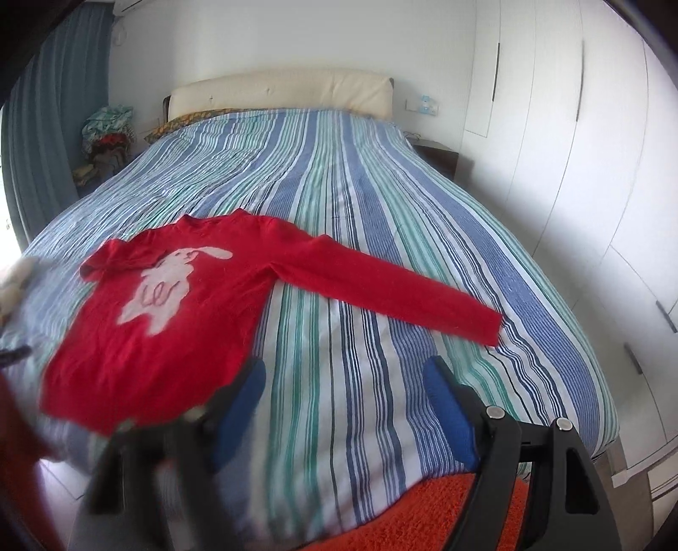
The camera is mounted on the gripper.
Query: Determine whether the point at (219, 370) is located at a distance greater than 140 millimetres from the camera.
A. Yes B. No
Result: A.
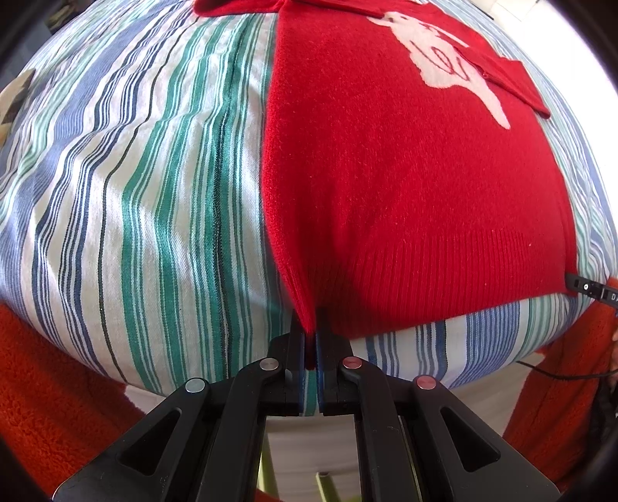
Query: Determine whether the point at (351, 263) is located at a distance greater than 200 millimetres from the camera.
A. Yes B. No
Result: B.
